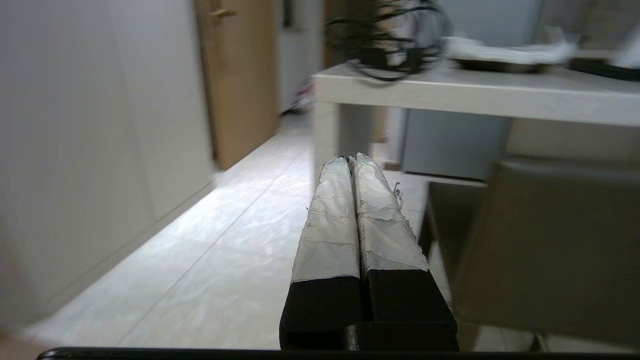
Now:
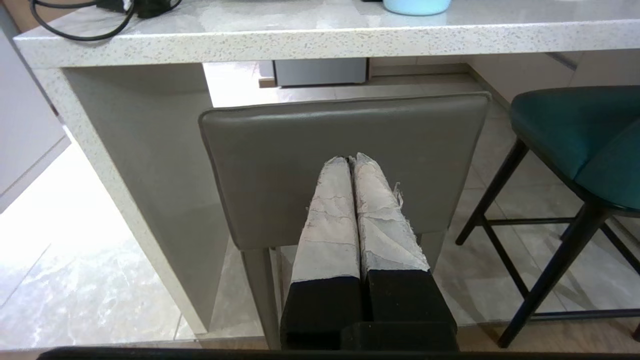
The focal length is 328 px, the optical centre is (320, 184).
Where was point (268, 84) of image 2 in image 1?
[392, 167]
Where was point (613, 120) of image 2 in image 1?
out of view
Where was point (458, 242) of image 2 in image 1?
out of view
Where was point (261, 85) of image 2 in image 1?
[384, 167]
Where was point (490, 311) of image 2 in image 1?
out of view
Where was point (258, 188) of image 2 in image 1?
[526, 251]
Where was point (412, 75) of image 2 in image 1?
hidden
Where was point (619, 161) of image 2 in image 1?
out of view
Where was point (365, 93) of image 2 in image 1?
hidden
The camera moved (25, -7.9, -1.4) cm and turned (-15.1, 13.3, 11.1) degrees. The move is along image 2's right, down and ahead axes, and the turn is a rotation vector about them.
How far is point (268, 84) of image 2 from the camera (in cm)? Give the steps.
In image 1: (392, 167)
Lens distortion: small
Without the rotation = (392, 167) rotated by (15.1, -13.3, -11.1) degrees = (303, 72)
Shift in x = 303 - 268 = 35 px
Pixels from centre = 303 - 320 = -17 px
Depth = (focal length × move right - pixels from centre × move ahead) / shift = (328 × 25 - (-17) × (-1.4)) / 35 = (8200 - 23.8) / 35 = 8176.2 / 35 = 233.6 cm
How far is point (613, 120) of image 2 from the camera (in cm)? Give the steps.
In image 1: out of view, so can't triangulate
Estimated depth ≈ 70.8 cm
